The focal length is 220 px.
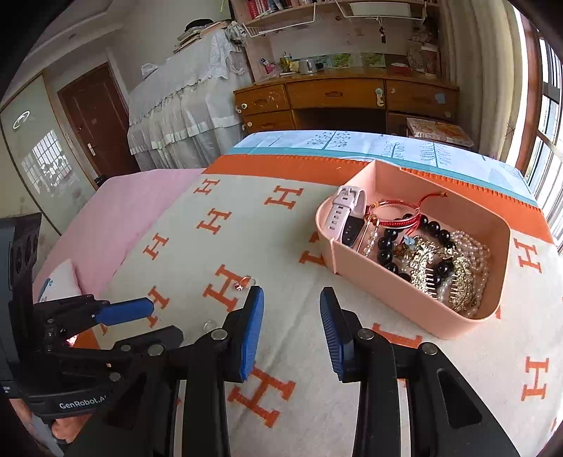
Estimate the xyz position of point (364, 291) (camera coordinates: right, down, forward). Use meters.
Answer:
(0.064, 0.043, 0.174)

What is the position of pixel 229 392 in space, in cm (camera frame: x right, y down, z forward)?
(-4.8, 12.2, 13.7)

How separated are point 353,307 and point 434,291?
2.92 inches

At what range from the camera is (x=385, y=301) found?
0.160 m

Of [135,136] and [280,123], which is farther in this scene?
[135,136]

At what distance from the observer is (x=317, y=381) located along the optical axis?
5.24 inches

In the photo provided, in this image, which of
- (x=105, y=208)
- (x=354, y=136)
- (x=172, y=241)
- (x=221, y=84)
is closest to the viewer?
(x=172, y=241)

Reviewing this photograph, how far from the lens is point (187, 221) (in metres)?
0.303

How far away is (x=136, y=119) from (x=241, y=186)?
2.233 metres

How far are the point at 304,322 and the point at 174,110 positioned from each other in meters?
1.687

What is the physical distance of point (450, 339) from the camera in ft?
0.401

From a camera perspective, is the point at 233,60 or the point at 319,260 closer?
the point at 319,260

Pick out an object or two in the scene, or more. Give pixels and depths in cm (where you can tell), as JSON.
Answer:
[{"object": "pink tray", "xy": [415, 306], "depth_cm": 13.3}, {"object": "gold comb", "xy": [463, 281], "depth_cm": 14.7}, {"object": "wooden desk", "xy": [345, 102], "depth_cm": 85.7}, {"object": "red cord bracelet", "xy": [398, 216]}, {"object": "red stone", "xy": [244, 283], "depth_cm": 20.7}, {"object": "watch", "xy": [343, 218], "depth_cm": 16.8}]

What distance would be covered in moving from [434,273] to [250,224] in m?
0.210

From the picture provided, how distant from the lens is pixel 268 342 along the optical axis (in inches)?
6.39

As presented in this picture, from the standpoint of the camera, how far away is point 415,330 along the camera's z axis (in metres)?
0.139

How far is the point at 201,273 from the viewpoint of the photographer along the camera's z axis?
22.7cm

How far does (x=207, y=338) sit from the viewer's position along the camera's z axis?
71mm
